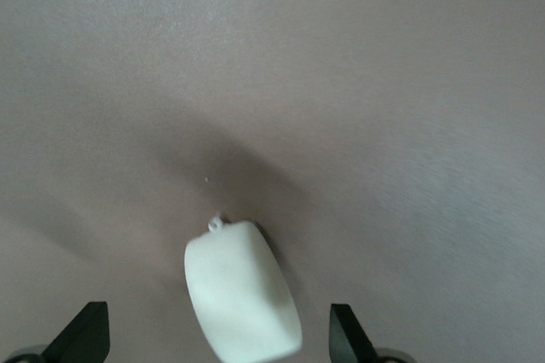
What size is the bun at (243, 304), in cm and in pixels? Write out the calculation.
Actual span ≈ 6.9 cm
Edge pixels: (211, 220), (265, 362)
Span in the image = √((265 - 211)² + (362 - 220)²) = 152 px
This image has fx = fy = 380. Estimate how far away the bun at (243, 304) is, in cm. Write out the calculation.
Distance = focal length × actual span / span in the image = 380 × 6.9 / 152 = 17.2 cm
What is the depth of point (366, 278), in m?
0.188
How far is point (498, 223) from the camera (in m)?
0.178
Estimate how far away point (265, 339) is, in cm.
16.1
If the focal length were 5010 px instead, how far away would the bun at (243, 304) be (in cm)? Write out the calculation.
Distance = focal length × actual span / span in the image = 5010 × 6.9 / 152 = 227.4 cm
